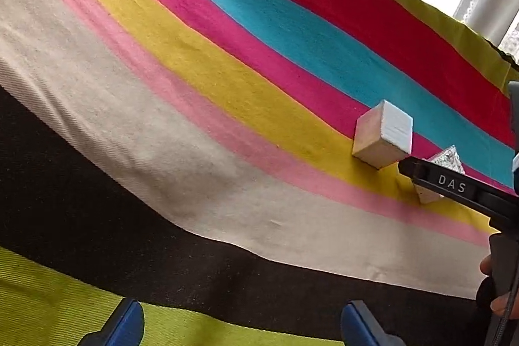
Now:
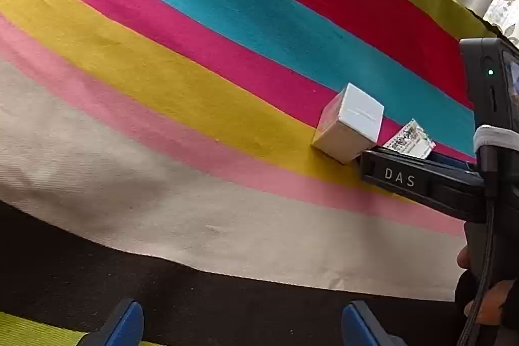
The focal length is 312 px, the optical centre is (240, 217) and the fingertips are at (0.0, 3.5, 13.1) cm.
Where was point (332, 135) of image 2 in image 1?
[373, 148]
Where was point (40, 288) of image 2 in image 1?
[128, 263]
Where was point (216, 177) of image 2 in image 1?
[277, 178]
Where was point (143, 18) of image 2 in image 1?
[216, 29]
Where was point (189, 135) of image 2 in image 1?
[255, 139]
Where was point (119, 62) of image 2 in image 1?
[198, 66]
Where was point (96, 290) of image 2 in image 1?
[179, 269]
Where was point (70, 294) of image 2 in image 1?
[155, 271]
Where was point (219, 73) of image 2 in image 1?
[279, 85]
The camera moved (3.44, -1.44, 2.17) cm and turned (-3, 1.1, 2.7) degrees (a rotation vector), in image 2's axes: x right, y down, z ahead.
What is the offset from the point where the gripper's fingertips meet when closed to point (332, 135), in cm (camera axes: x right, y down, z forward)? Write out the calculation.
Same point in image 1: (373, 148)
Lens distortion: too large to triangulate
Estimated depth ≈ 21.0 cm
Right of the camera ≈ 6.6 cm
Down from the camera ≈ -5.8 cm
From the fingertips = (right, down, depth) − fingertips = (6.6, -5.8, 21.0) − (0.0, 3.5, 13.1) = (6.6, -9.3, 7.9) cm
Would the fingertips close on that exact spot? no
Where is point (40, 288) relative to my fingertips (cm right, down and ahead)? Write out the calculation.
Same point in image 1: (128, 263)
Lens distortion: too large to triangulate
Estimated depth ≈ 11.3 cm
Right of the camera ≈ -8.7 cm
Down from the camera ≈ 3.1 cm
From the fingertips = (right, down, depth) − fingertips = (-8.7, 3.1, 11.3) − (0.0, 3.5, 13.1) = (-8.7, -0.4, -1.8) cm
Would the fingertips close on that exact spot? no
